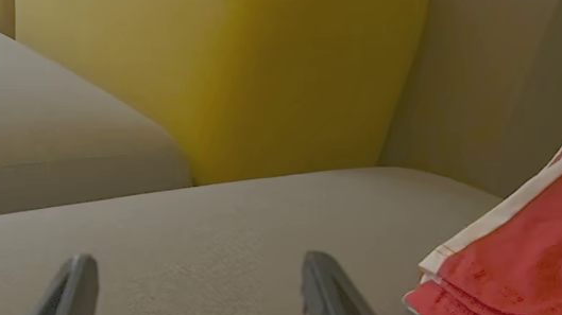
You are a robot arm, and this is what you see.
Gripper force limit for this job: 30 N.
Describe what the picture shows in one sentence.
A gripper's two grey fingers point toward a light-coloured sofa seat with a yellow cushion at the back and a folded red cloth with a pale border on the right.

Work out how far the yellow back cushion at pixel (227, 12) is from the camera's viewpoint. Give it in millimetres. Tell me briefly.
About 707 mm.

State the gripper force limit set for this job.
The gripper force limit is 30 N.

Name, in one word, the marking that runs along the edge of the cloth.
Stripe

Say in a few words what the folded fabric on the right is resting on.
The sofa seat

